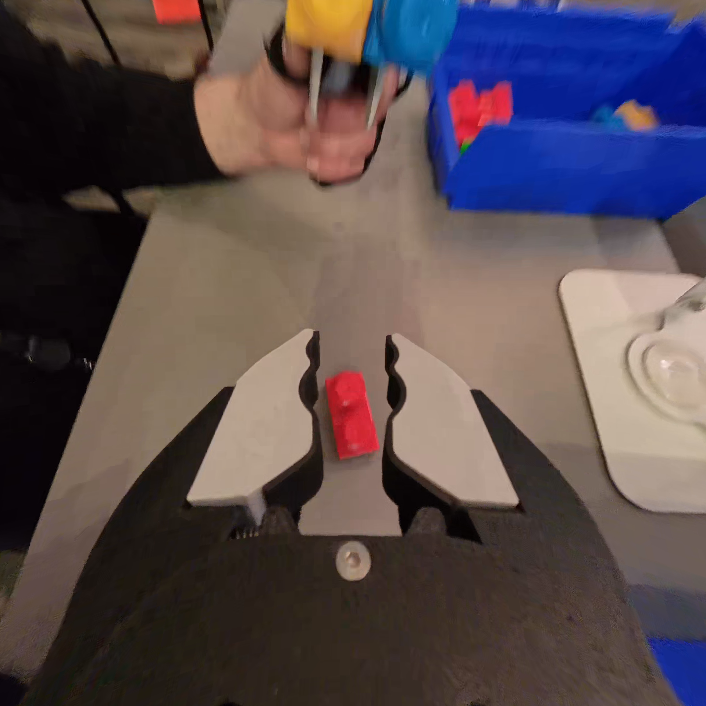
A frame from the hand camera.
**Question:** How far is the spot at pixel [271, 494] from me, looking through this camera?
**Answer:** Roughly 2.6 in.

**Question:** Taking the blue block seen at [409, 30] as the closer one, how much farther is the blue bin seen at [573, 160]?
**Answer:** I'd say 6.8 in.

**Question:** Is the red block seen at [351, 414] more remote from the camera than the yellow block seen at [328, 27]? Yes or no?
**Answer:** yes

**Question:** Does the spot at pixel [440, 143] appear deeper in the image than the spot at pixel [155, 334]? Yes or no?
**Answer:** yes

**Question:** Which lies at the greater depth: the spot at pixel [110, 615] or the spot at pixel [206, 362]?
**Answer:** Farther: the spot at pixel [206, 362]

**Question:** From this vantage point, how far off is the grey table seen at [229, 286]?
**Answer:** 11.4 in from the camera.

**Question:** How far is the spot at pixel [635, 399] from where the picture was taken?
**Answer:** I'd say 10.4 in.

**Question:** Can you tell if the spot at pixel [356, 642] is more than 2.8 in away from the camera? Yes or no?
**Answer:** no

